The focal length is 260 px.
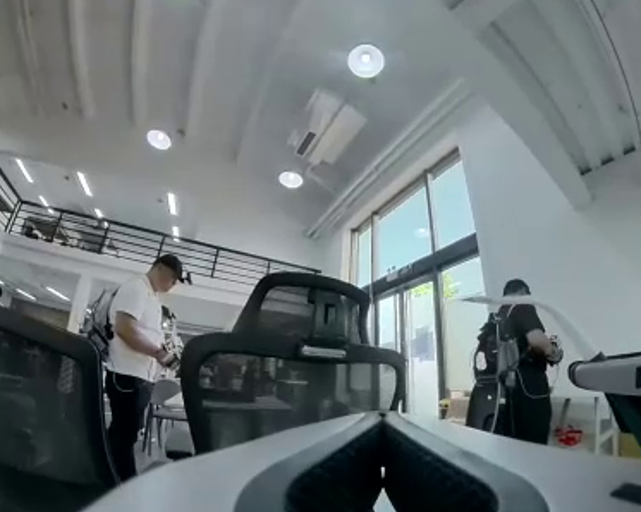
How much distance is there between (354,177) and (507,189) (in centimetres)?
317.0

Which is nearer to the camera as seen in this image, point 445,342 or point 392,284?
point 445,342

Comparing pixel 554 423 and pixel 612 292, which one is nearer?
pixel 554 423

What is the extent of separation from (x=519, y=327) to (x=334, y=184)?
5183 millimetres

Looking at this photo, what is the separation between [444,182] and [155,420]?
4972mm

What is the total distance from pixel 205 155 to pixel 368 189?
384.8 centimetres

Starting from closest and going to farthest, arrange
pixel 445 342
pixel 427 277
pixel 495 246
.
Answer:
pixel 495 246 < pixel 445 342 < pixel 427 277

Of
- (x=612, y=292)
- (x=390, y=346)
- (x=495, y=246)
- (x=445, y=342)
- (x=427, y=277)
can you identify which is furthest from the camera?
(x=390, y=346)

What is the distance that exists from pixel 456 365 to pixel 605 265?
2.162 meters

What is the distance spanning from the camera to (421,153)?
13.227ft

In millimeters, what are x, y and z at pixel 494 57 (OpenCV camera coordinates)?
(813, -1061, 984)

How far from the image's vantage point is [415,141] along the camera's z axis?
403.7 cm

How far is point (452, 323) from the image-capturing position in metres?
3.115

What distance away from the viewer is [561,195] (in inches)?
74.08

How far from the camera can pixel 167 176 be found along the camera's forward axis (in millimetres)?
5542

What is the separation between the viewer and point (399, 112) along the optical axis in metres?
4.211

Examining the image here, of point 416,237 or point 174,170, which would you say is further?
point 174,170

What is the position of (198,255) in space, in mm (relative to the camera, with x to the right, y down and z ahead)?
(-2597, -51, 5509)

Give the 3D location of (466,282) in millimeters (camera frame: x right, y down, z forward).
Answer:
(1930, 331, 3076)

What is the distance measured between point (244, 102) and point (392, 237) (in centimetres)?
390.1

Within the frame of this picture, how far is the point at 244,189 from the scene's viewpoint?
6.215 meters

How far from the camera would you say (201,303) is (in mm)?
5295

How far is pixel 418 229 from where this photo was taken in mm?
4215
